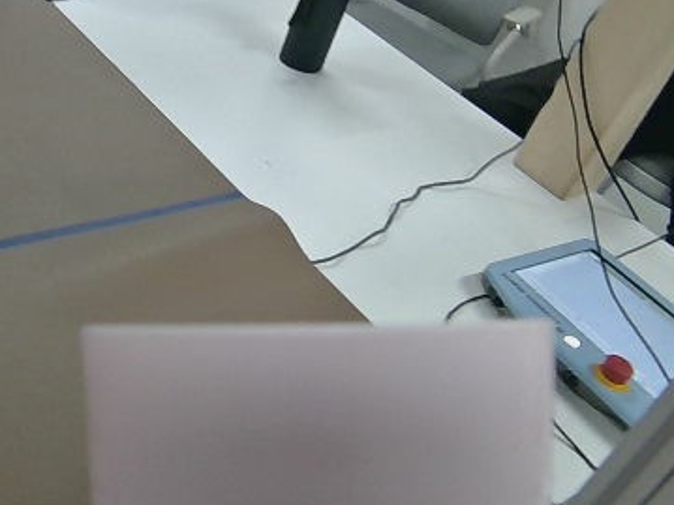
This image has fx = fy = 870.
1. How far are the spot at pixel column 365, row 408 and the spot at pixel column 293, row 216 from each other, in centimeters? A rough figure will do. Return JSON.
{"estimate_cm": 82}
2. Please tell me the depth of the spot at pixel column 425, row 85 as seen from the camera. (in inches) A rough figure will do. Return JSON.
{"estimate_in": 55}
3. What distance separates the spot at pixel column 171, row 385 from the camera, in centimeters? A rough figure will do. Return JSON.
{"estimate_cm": 17}
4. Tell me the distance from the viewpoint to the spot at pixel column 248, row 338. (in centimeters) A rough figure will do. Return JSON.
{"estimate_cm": 17}
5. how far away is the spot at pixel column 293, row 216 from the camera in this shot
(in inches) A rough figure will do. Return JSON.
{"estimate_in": 38}
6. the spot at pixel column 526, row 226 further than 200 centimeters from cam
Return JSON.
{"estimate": false}
